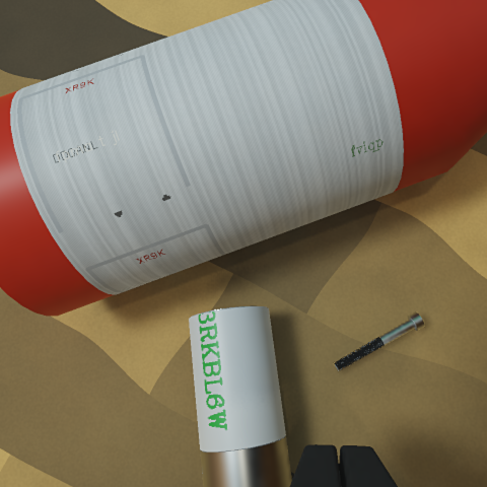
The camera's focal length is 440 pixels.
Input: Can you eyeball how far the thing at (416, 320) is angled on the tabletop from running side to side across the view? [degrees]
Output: approx. 27°
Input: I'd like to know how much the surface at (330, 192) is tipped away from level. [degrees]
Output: approx. 72°
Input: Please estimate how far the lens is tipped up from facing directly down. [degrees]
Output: approx. 17°
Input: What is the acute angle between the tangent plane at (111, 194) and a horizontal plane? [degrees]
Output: approx. 36°
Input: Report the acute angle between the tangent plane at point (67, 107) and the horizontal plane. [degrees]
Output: approx. 10°
